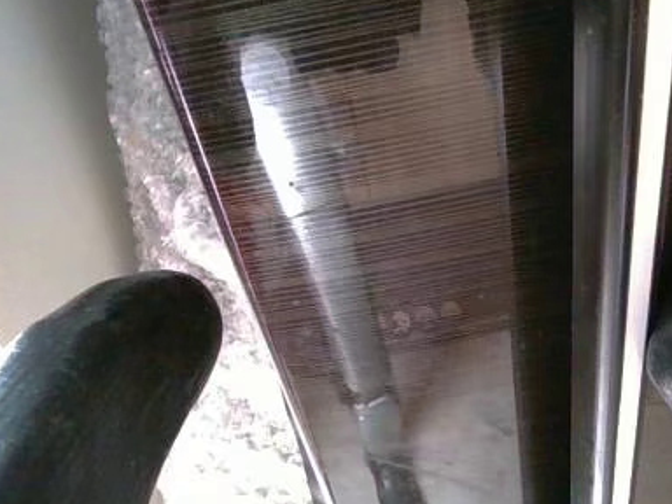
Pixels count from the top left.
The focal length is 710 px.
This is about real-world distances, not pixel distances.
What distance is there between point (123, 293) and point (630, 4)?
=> approximately 65 mm
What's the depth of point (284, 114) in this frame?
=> approximately 89 mm
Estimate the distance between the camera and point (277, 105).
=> approximately 89 mm
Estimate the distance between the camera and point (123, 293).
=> approximately 85 mm
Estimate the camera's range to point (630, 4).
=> approximately 68 mm
